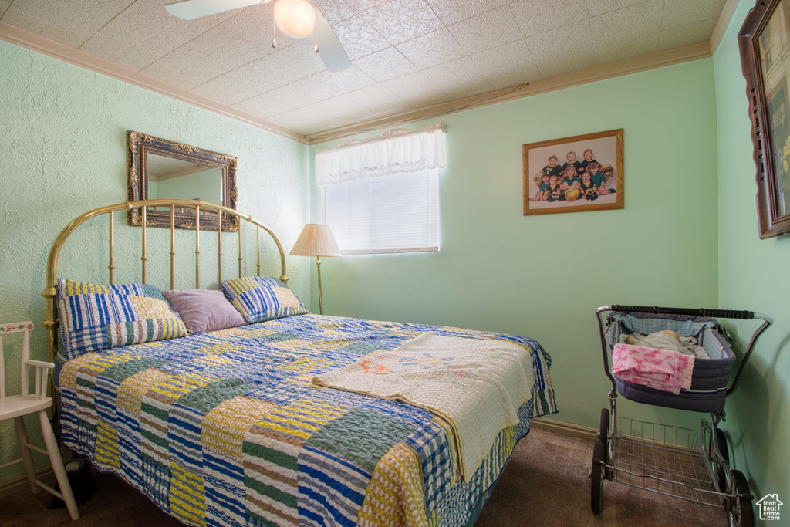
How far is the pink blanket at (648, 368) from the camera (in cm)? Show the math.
Edge pixels: (612, 362), (692, 375)
Real size: about 31.1 cm
Apparent size = sqrt((692 - 612)^2 + (375 - 362)^2) = 81 px
Focal length: about 370 px
Depth = focal length * real size / apparent size = 370 * 31.1 / 81 = 142.1 cm
